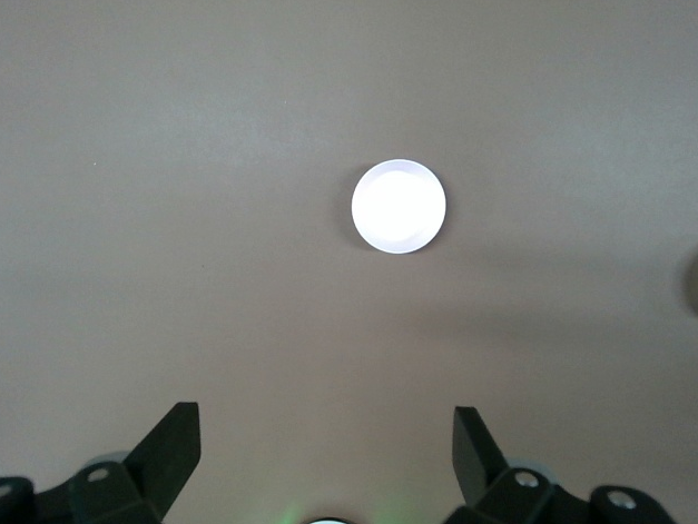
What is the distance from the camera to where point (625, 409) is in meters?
0.623

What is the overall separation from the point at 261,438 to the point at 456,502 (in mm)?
325

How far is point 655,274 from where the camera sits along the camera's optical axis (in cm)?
59.0

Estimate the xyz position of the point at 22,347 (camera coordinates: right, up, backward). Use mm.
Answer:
(-512, -135, -675)

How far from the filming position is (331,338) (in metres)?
0.639

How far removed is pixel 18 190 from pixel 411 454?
707 mm

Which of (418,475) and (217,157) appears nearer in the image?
(217,157)

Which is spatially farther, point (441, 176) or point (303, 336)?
point (303, 336)

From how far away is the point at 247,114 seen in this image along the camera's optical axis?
594 millimetres

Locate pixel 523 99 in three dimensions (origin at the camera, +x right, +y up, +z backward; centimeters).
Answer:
(23.0, 21.4, -56.6)

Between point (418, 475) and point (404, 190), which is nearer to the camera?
point (404, 190)

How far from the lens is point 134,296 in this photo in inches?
25.52

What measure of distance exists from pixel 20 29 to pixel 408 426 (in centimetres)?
78.4

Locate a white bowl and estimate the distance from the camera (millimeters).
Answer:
(399, 206), 599 millimeters

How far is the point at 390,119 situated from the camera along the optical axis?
58.3cm

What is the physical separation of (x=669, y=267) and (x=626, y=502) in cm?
62.8

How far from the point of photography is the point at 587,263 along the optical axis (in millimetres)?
594

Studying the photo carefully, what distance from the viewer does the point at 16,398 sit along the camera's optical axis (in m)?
0.691
